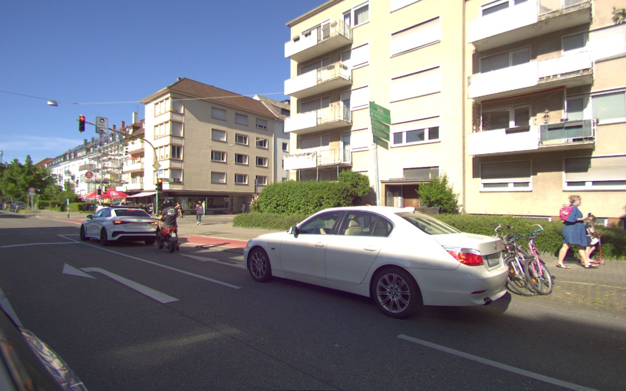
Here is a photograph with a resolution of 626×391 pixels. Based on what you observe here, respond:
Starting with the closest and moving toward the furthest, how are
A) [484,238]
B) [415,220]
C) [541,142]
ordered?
[484,238] → [415,220] → [541,142]

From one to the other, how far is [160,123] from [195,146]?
15.7 ft

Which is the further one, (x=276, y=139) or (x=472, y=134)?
(x=276, y=139)

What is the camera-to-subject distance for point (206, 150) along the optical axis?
137ft

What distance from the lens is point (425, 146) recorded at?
18.6 metres

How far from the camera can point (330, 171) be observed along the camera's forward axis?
23.3m

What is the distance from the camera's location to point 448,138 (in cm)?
1780

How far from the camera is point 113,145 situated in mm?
54308

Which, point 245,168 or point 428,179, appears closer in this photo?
point 428,179

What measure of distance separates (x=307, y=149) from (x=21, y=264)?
62.9 ft

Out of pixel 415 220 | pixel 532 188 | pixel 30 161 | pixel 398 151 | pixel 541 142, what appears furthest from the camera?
pixel 30 161

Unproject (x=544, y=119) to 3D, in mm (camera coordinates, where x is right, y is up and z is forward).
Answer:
(11136, 3429, 15325)

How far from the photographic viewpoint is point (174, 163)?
1527 inches

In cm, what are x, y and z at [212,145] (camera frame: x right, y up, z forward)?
(-1252, 622, 4261)

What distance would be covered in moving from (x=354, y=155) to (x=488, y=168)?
807cm

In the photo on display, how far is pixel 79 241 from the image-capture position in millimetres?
12623

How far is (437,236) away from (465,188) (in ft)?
49.8

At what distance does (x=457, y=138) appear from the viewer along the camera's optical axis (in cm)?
1745

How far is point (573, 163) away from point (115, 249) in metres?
18.9

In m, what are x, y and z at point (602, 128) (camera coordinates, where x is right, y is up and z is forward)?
(12.64, 2.74, 13.99)

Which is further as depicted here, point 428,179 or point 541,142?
point 428,179

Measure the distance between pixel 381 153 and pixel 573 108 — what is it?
9440mm

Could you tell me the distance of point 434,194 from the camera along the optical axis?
54.1ft
